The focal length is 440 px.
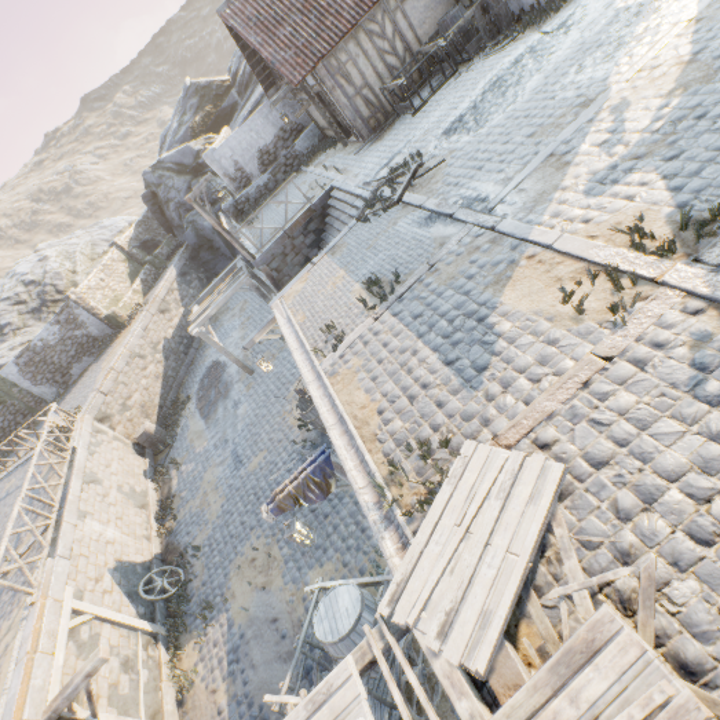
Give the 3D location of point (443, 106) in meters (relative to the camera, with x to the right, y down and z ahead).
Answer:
(2.51, -7.55, 13.38)

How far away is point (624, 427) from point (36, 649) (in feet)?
37.5

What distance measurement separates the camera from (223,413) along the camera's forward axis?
18033 mm

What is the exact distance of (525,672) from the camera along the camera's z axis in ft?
10.9

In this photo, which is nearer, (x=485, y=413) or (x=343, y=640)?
(x=485, y=413)

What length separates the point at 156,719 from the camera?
370 inches

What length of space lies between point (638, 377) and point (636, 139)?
14.4 feet

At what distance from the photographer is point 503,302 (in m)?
6.32

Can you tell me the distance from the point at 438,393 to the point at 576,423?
6.29 ft

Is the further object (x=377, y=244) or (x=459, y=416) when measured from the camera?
(x=377, y=244)

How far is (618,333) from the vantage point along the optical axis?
4794 mm

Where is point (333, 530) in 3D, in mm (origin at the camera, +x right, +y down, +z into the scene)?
(-615, 4017, 10222)

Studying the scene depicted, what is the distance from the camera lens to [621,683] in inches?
113

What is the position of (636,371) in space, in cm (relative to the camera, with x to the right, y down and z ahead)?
(278, 12, 441)

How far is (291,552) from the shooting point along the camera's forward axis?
420 inches

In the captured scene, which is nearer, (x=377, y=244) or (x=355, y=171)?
(x=377, y=244)

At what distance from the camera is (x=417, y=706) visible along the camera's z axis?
6.79 m

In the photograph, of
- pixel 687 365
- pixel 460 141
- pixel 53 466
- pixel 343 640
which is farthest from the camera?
pixel 53 466

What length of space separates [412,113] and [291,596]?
14.6 m

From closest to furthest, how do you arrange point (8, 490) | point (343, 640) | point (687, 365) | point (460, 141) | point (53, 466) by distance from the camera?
point (687, 365) → point (343, 640) → point (460, 141) → point (53, 466) → point (8, 490)

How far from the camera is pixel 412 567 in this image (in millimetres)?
4374

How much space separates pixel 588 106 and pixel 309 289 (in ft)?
22.8

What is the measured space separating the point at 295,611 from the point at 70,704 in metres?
4.25
